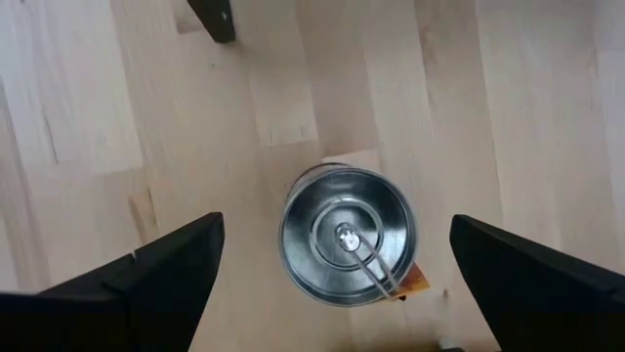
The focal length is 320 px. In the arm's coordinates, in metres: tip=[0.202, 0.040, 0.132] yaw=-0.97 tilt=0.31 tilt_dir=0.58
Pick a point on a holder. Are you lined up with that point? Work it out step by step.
Holder: at (347, 240)
Where the gripper would land: (330, 205)
Offset right in the image ~ 0.009 m
Offset up in the image ~ -0.017 m
Image right, in the arm's axes = (cos(yaw), sin(yaw)) = (cos(-0.97), sin(-0.97)) = (0.565, -0.825)
Image up, in the arm's axes = (-sin(yaw), cos(yaw)) = (0.825, 0.565)
Move = offset right * image right + offset up * image up = 0.009 * (0.565, -0.825) + (-0.017) * (0.825, 0.565) = (-0.009, -0.017) m
New position = tip + move = (0.202, 0.040) + (-0.009, -0.017) = (0.193, 0.023) m
Length of the move = sqrt((-0.009)**2 + (-0.017)**2) = 0.019 m
Lined up (within 0.02 m)? 0.019 < 0.02, so yes
